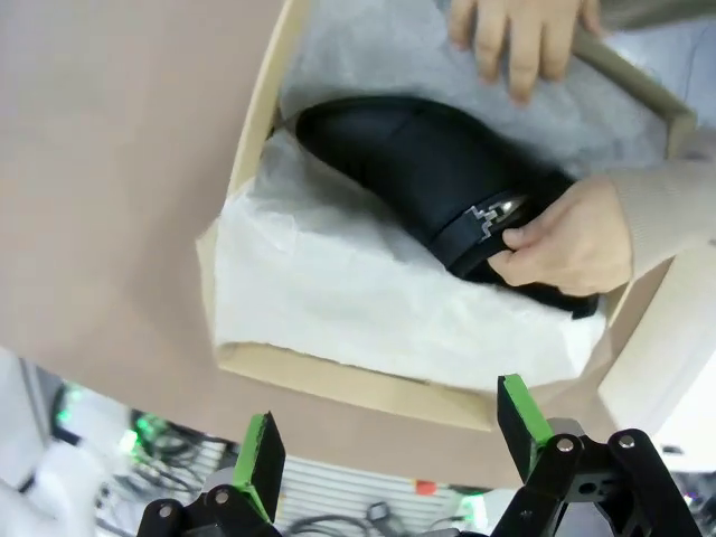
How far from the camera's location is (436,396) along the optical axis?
0.475 metres

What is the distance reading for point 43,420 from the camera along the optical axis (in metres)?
0.513

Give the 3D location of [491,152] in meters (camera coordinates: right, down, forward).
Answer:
(0.088, -0.097, 0.267)

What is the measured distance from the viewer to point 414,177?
270mm

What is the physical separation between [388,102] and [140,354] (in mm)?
424

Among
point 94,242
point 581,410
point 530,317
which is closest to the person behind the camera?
point 530,317

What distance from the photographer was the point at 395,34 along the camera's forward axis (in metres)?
0.254

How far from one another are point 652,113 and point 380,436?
48.7 cm

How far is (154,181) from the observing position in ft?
1.222

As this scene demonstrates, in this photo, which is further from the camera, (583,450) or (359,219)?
(359,219)

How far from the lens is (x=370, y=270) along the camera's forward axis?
30.3 cm

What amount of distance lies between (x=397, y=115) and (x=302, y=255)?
0.409 feet

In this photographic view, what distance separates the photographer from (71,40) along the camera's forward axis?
297 millimetres

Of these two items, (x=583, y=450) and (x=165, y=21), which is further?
(x=165, y=21)

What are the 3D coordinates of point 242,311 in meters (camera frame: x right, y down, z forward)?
(-0.114, 0.020, 0.357)

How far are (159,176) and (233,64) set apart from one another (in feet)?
0.450

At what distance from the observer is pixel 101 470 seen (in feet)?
1.738

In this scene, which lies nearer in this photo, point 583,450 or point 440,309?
point 583,450

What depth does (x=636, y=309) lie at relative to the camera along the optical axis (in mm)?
446

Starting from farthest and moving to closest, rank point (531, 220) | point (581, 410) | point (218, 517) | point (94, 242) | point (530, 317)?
point (581, 410) > point (94, 242) > point (530, 317) > point (531, 220) > point (218, 517)

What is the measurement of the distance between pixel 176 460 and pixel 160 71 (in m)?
0.653

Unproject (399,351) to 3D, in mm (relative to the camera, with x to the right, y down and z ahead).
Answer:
(31, 58, 372)

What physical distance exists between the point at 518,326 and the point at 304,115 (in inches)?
9.41
